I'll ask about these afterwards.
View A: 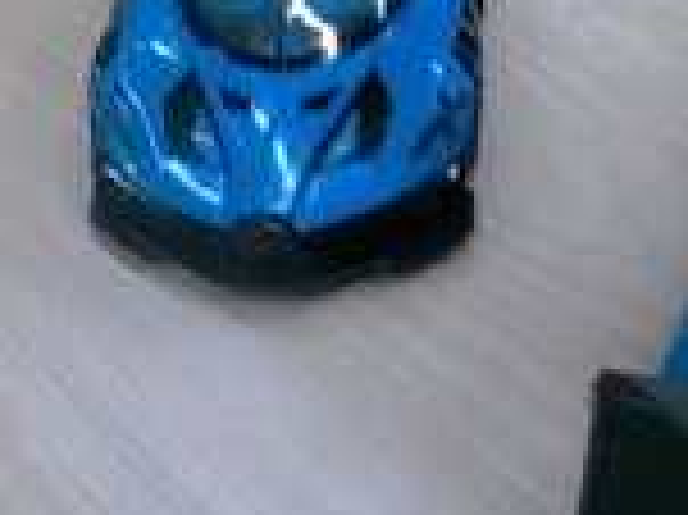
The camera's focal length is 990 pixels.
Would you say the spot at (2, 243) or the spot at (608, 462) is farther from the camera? spot at (2, 243)
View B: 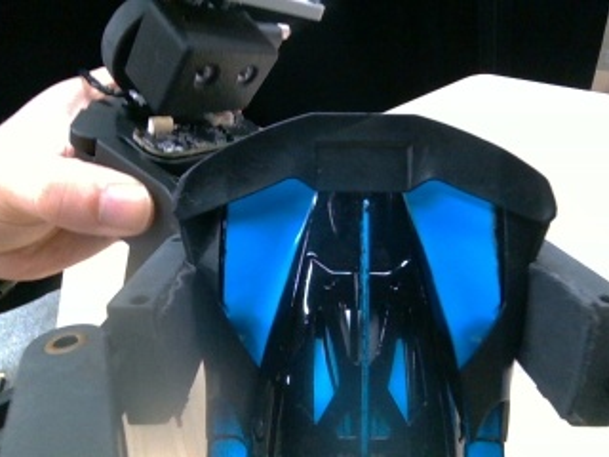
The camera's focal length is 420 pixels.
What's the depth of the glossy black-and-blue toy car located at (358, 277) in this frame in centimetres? 7.5
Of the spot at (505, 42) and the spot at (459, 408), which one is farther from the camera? spot at (505, 42)
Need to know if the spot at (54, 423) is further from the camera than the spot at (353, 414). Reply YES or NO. NO.
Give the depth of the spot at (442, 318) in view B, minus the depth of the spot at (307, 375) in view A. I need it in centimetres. -8.7
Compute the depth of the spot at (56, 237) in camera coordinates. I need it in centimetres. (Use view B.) 17.0
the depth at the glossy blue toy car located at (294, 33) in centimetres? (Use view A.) 17.8
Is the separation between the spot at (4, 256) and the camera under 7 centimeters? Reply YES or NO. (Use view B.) NO.
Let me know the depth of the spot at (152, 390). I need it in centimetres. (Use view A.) 15.8
